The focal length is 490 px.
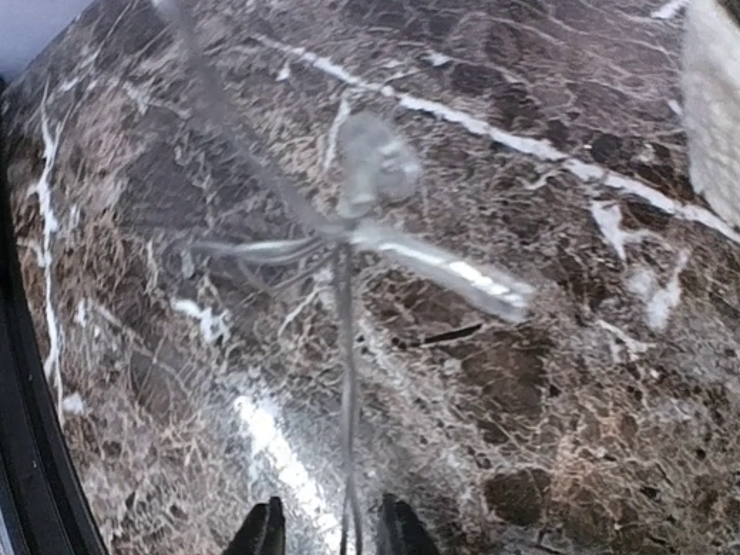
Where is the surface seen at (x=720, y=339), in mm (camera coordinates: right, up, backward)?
(99, -17, -113)

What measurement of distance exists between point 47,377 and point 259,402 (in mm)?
114

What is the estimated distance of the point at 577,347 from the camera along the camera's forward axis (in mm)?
126

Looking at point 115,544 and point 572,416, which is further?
point 115,544

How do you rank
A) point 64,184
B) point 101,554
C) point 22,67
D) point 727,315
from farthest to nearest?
point 22,67
point 64,184
point 101,554
point 727,315

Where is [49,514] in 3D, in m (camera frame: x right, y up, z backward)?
(-0.129, -0.098, -0.153)

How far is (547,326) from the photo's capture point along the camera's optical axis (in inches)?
5.14

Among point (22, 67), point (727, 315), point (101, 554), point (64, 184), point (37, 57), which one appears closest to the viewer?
point (727, 315)

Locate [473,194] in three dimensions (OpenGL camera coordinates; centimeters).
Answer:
(3.3, 2.7, -15.4)

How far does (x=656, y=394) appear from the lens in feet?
0.373

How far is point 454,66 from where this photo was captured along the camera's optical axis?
17.8 cm

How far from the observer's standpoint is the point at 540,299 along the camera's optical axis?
13.4 centimetres

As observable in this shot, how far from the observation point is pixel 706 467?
101mm

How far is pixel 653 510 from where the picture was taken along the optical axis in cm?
10.2

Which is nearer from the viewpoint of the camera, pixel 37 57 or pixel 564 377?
pixel 564 377

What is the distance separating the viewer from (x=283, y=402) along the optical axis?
145 millimetres

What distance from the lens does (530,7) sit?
180 millimetres

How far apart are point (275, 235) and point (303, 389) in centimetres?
5.7

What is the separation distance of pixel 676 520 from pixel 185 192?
0.211 metres

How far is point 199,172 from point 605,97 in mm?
165

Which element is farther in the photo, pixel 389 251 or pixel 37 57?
pixel 37 57

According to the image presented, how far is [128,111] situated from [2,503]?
216 millimetres

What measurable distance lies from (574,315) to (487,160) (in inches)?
2.34
